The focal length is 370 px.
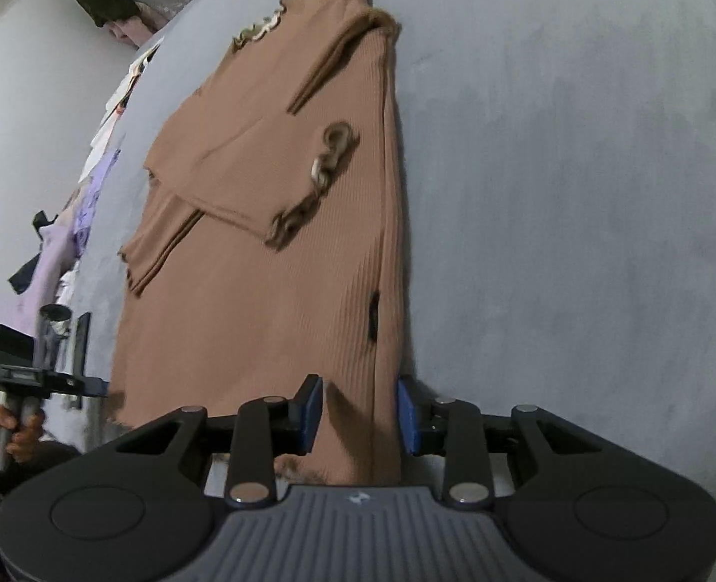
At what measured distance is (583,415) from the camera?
116 mm

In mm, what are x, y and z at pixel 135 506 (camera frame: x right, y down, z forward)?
(-36, 35, 45)

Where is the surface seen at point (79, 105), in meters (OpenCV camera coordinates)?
(-1.686, -1.128, 1.584)

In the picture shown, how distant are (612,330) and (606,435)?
0.040 metres

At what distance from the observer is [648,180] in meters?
0.119

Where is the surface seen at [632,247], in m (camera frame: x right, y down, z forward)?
(0.109, -0.018, 0.119)

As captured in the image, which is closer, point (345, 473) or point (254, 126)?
point (345, 473)

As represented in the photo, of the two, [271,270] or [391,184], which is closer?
[391,184]

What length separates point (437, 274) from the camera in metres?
0.169

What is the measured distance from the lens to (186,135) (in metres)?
0.389

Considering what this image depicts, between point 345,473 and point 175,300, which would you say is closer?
point 345,473

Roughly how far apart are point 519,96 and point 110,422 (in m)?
0.495

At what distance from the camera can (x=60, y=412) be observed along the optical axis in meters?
0.528

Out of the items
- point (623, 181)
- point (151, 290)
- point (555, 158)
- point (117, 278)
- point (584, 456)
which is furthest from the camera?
point (117, 278)

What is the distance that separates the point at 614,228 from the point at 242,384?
0.205m

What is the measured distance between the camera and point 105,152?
91.7 centimetres

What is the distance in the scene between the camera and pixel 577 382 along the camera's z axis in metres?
0.121

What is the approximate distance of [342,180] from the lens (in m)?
0.211

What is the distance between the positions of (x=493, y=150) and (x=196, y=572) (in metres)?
0.192

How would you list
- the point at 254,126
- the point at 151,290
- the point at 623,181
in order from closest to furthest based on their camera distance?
the point at 623,181, the point at 254,126, the point at 151,290

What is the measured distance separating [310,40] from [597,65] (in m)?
0.255

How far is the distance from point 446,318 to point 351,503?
0.384ft

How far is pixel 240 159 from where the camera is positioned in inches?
11.03
